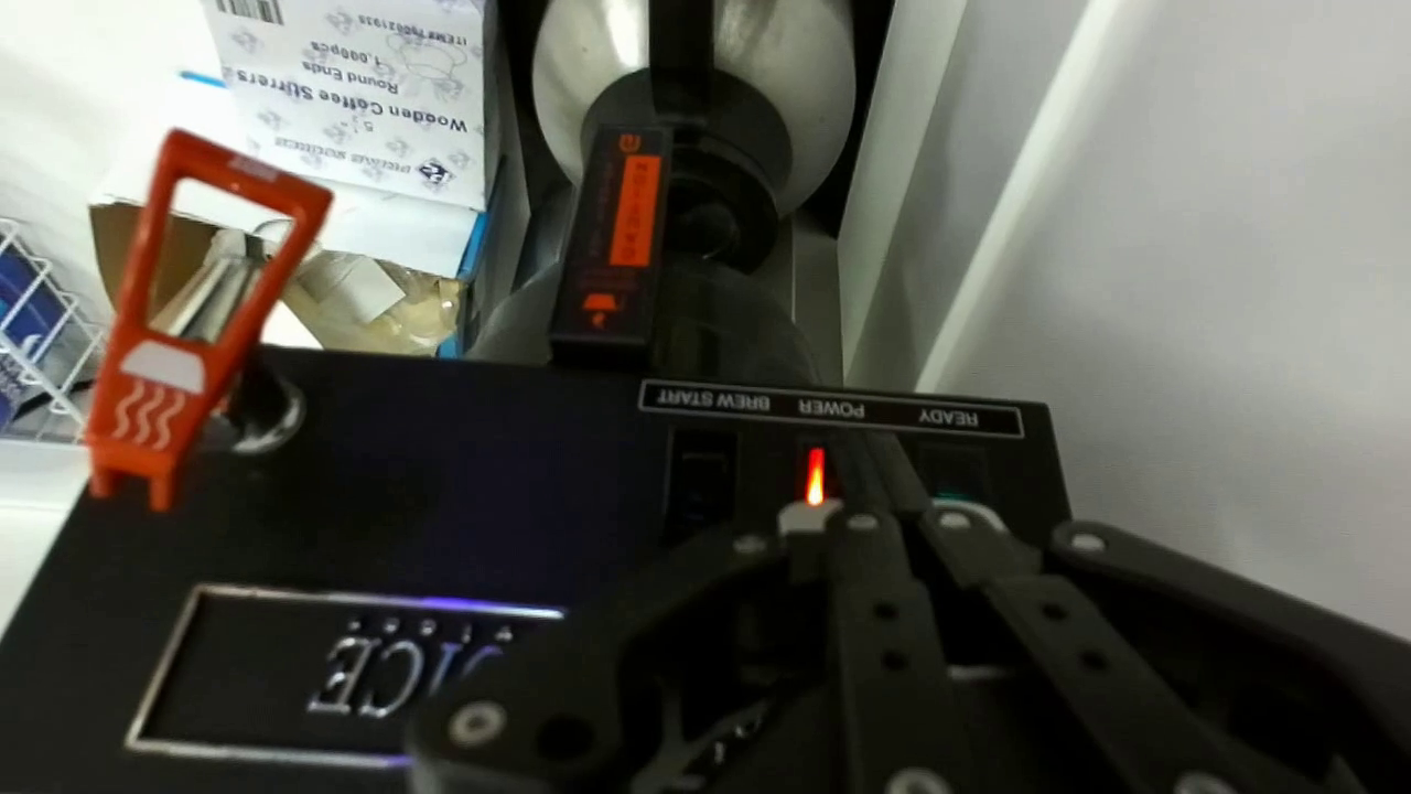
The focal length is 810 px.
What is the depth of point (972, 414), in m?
0.192
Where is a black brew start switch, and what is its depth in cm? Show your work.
Pixel: (702, 473)
Endpoints: (669, 484), (735, 490)
Span in pixels = √((735 - 669)² + (490 - 484)²) = 66 px
Real span ≈ 1.4 cm
Distance = focal length × real span / span in pixels = 810 × 1.4 / 66 = 17.2 cm
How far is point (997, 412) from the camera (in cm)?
19.3
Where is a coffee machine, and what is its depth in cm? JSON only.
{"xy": [441, 473], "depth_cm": 17.5}
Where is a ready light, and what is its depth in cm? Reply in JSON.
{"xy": [957, 473], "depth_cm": 18.3}
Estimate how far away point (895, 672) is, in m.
0.087
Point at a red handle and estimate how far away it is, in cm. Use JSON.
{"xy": [167, 374], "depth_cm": 13.4}
